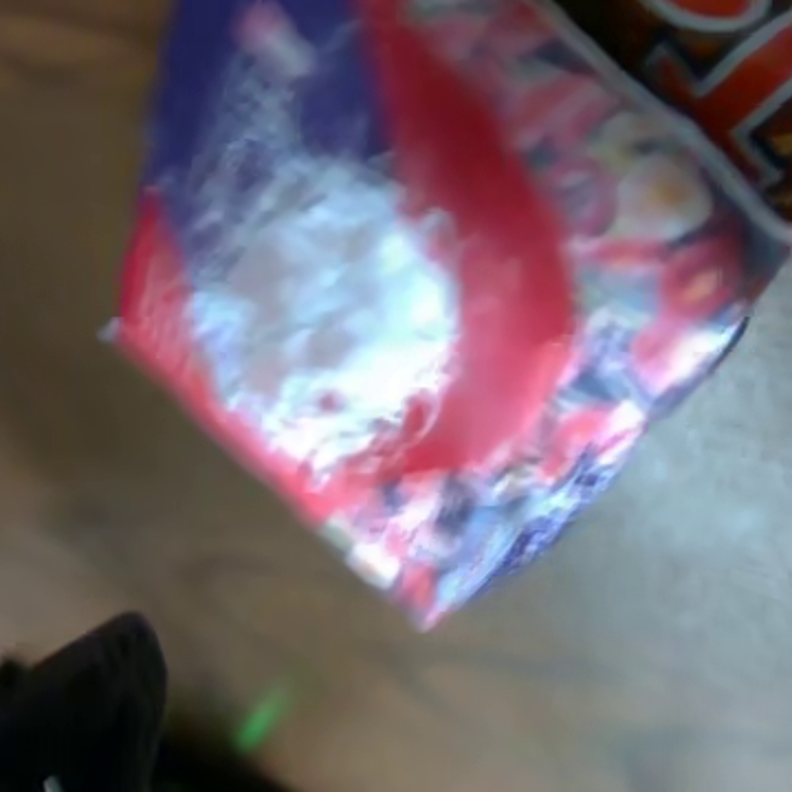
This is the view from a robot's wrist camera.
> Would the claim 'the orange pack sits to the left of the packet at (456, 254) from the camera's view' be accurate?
no
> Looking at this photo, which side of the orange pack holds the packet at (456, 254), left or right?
left
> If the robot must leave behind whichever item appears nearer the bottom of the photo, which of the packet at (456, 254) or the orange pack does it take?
the orange pack
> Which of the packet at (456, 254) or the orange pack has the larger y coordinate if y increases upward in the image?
the orange pack
